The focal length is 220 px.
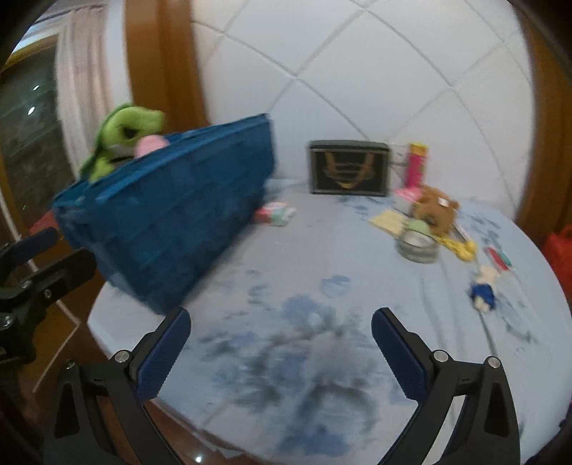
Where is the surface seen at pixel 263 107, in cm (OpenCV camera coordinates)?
(-7.7, -57.6, 79.7)

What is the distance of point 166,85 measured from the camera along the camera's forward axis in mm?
697

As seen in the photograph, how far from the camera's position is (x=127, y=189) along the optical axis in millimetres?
240

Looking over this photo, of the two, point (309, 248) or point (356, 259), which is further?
point (309, 248)

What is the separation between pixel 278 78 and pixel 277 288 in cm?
79.2

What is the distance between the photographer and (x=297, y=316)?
0.385 m

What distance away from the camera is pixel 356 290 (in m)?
0.414

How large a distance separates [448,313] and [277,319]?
0.337 m

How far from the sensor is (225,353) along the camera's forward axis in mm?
335

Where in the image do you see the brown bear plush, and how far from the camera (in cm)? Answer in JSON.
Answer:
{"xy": [435, 207], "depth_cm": 45.0}

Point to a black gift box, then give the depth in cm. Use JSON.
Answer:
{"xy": [348, 167], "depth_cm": 68.5}

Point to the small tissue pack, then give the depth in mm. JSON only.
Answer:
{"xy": [275, 212], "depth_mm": 620}

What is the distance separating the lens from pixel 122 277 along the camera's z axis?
26.7 cm

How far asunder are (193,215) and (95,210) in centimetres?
18.5

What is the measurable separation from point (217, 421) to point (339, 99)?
968 mm

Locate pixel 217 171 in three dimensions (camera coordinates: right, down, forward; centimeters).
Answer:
(-13.0, -14.6, 41.3)

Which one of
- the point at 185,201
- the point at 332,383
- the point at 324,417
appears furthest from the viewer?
the point at 185,201

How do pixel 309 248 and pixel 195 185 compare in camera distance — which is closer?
pixel 195 185

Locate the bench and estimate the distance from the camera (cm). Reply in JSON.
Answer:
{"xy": [321, 286], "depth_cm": 43.6}

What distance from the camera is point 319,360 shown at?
0.309 metres

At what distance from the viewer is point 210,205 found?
0.409 metres
